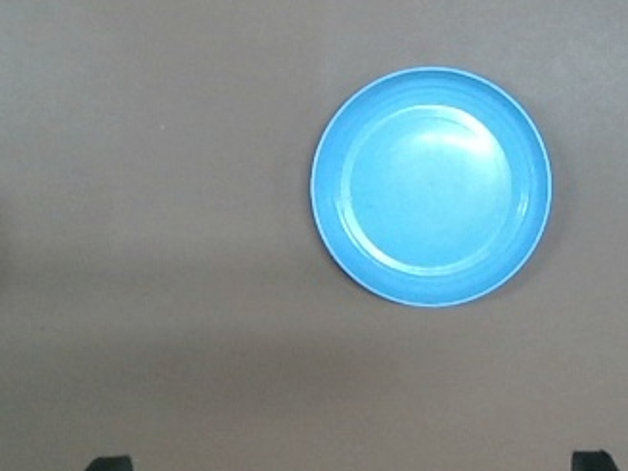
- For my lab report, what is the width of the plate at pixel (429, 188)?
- approximately 0.20 m
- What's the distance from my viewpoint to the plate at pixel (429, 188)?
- approximately 0.62 m
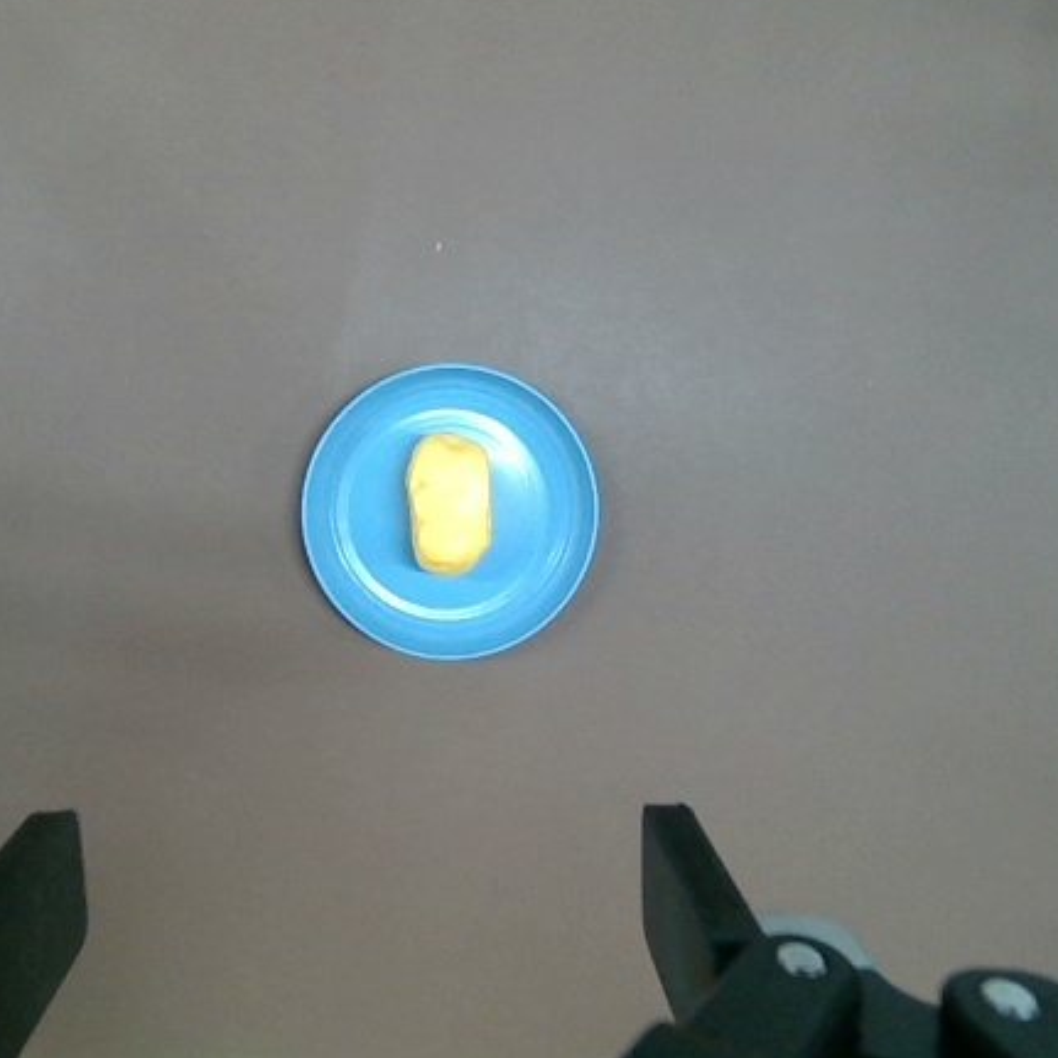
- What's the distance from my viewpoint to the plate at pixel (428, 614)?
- approximately 0.65 m
